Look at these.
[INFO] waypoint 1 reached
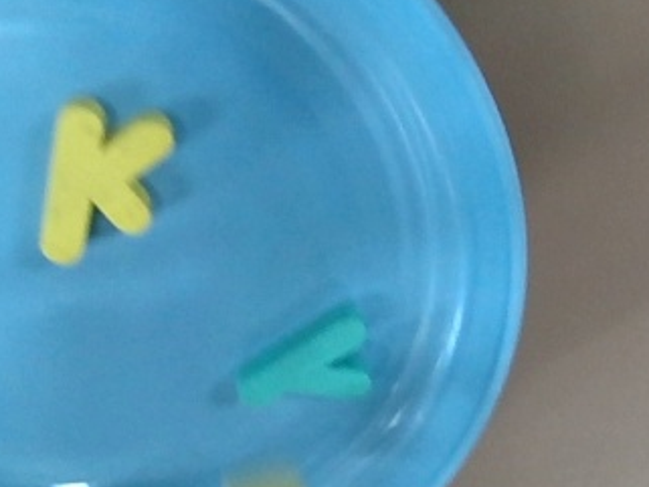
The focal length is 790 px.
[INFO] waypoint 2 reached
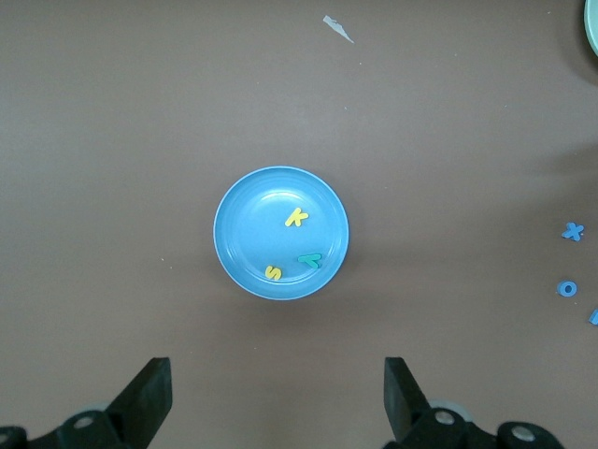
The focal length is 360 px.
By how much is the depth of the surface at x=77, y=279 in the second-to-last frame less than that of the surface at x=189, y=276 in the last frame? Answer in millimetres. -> 395 mm
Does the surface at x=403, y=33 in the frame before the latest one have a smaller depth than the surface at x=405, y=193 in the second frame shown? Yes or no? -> Yes
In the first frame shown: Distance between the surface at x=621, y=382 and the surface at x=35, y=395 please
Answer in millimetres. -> 157 mm
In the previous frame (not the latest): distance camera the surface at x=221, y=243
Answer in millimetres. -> 172 mm
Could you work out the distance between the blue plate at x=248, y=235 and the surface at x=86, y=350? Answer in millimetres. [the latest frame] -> 332 mm
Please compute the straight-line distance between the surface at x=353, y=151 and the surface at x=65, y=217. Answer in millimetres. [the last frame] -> 453 mm
